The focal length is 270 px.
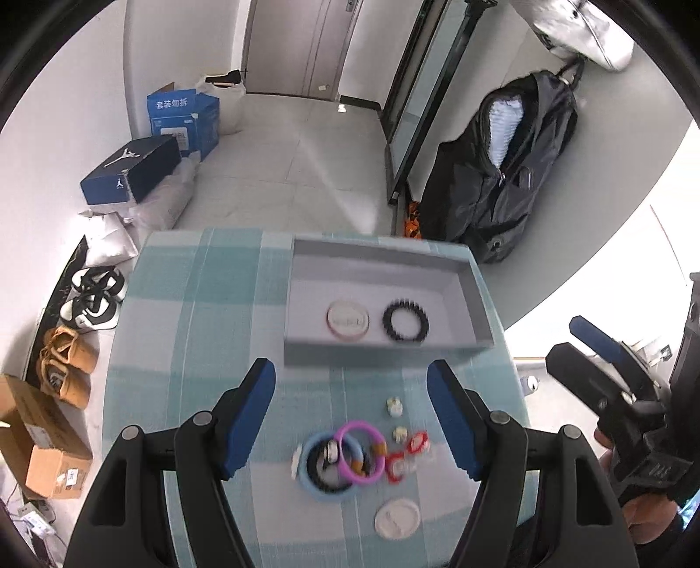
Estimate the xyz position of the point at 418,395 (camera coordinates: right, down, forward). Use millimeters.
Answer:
(66, 93, 242)

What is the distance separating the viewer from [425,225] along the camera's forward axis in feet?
1.902

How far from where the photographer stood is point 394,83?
1478 mm

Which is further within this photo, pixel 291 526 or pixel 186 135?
pixel 186 135

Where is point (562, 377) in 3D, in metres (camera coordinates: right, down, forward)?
(0.100, 0.037, 0.093)

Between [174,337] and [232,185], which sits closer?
[174,337]

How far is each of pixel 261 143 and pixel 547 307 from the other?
1.425 meters

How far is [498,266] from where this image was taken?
1.767ft

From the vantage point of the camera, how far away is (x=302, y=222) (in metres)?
0.941

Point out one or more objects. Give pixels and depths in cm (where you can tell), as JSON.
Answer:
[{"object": "round white case", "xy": [348, 322], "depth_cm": 26.0}, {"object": "black beaded bracelet", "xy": [406, 323]}, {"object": "white disc", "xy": [397, 519], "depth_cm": 17.1}, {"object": "grey tray", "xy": [470, 302], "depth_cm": 25.5}, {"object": "checked counter", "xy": [197, 332], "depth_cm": 22.1}, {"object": "purple bangle", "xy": [359, 452]}]

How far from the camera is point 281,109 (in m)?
1.534

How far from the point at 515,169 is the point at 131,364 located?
0.576 meters

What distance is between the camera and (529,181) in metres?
0.349

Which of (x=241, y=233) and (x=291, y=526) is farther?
(x=241, y=233)

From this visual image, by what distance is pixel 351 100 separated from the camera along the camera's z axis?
1.837 m

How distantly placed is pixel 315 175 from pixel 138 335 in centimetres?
109.6

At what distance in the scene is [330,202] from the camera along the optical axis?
40.90 inches

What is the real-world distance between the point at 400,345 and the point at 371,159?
1.379m
